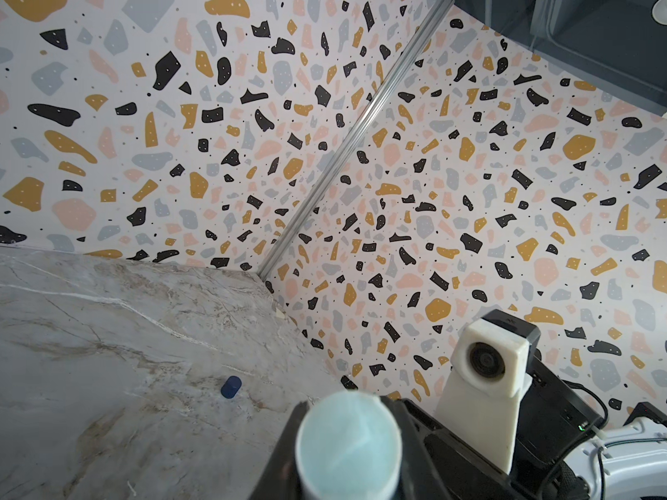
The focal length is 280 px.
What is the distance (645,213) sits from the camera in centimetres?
56.4

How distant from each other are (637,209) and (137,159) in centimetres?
101.9

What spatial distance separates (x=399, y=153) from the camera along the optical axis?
0.819 m

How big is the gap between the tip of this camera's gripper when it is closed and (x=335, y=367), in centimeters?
77.2

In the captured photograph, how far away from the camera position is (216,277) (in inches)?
29.58

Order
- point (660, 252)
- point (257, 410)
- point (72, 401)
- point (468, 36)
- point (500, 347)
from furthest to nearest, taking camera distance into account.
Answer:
point (468, 36)
point (660, 252)
point (257, 410)
point (72, 401)
point (500, 347)

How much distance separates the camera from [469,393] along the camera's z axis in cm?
16.3

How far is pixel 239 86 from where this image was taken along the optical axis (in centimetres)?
58.1

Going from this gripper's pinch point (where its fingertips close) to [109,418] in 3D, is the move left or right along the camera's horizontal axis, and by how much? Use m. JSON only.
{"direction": "left", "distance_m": 0.280}

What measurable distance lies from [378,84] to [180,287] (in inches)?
28.48

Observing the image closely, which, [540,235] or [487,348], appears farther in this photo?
[540,235]

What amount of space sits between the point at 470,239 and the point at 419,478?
0.739m

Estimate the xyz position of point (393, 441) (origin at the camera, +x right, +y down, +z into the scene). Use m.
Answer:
(0.014, 0.043, 0.064)

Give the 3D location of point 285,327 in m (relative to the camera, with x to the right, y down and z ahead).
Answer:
(-0.127, 0.200, 0.768)

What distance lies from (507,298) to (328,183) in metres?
0.590

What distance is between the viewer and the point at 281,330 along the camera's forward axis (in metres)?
0.744

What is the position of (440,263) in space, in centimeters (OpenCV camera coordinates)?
(28.9, 3.5, 73.5)

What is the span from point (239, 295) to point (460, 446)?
26.65 inches

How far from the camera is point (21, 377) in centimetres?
34.0

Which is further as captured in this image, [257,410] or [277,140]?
[277,140]

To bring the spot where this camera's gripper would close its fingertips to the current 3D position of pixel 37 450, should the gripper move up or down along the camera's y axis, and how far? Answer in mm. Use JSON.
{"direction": "down", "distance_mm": 134}

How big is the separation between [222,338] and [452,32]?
93.9 centimetres

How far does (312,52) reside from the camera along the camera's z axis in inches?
25.11

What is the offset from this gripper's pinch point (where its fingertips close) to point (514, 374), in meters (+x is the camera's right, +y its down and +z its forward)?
(0.089, 0.006, 0.046)

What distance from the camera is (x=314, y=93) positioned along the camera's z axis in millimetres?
702

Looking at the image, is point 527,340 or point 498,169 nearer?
point 527,340

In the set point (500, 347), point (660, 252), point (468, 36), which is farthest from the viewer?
point (468, 36)
